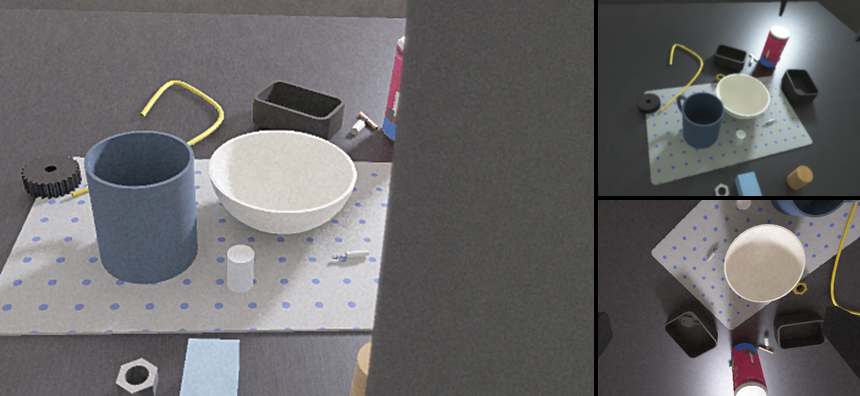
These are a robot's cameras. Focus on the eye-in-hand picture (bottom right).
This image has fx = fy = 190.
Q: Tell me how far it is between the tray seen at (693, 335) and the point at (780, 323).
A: Just about 202 mm.
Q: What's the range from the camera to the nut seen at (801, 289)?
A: The nut seen at (801, 289) sits about 414 mm away.
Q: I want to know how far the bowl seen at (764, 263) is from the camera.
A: Somewhere near 387 mm.
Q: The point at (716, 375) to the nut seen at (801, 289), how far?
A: Estimated: 311 mm.
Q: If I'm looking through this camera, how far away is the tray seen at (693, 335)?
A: Estimated at 460 mm.
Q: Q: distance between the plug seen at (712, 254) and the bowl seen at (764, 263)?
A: Approximately 107 mm.
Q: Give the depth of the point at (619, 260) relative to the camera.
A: About 378 mm.
